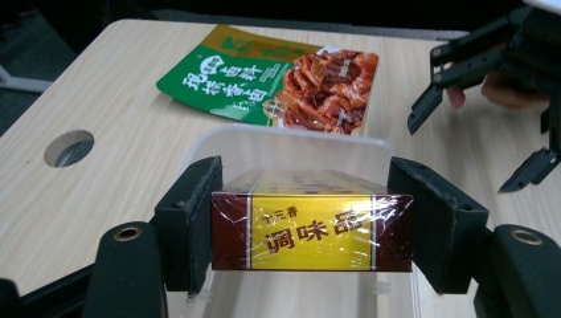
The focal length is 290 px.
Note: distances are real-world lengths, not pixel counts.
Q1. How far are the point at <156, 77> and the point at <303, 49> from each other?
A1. 194 millimetres

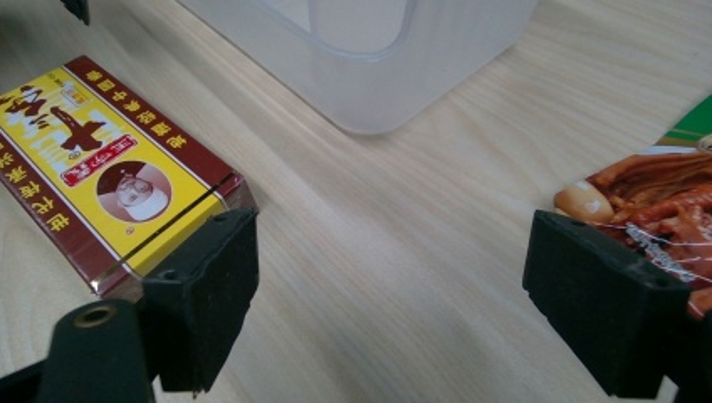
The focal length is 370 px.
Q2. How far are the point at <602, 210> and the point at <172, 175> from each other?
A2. 163 millimetres

